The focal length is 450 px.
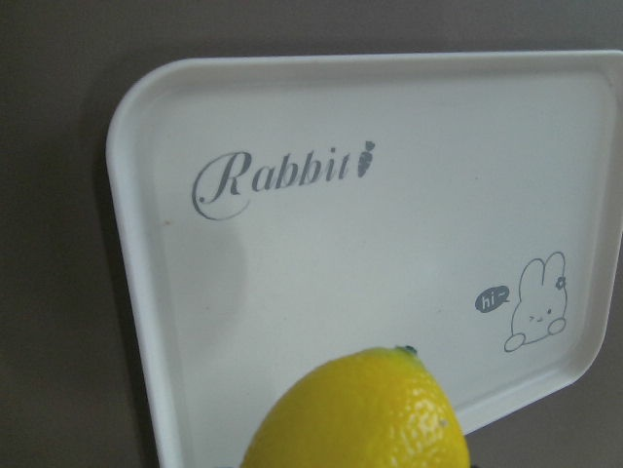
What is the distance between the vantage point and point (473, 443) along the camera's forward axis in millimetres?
312

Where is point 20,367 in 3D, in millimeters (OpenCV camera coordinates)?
(-111, 50, 172)

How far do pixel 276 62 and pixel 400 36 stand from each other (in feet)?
0.22

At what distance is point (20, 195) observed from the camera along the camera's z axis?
0.519 ft

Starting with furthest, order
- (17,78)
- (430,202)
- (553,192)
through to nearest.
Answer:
(553,192) > (430,202) > (17,78)

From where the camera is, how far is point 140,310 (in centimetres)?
17.9

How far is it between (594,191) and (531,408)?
0.16m

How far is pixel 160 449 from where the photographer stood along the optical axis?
0.20 m

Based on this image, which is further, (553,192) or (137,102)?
(553,192)

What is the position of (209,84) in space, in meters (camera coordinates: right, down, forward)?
(-0.039, -0.059, 0.175)

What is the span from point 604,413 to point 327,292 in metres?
0.32

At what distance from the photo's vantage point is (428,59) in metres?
0.21

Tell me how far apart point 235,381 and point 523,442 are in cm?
24.8

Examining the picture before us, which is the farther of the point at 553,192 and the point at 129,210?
the point at 553,192

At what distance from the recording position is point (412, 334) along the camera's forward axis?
260 mm

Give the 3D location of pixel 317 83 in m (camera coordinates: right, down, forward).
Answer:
(0.003, -0.066, 0.196)

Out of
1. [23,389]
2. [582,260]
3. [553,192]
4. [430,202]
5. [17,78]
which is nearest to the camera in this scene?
[17,78]

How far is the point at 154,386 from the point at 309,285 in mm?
82

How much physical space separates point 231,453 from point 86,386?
8.1 cm

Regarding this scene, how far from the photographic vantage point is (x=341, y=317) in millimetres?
234

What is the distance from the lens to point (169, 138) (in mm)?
174

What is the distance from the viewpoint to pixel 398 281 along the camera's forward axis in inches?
9.65

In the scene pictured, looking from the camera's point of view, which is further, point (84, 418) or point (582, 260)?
point (582, 260)
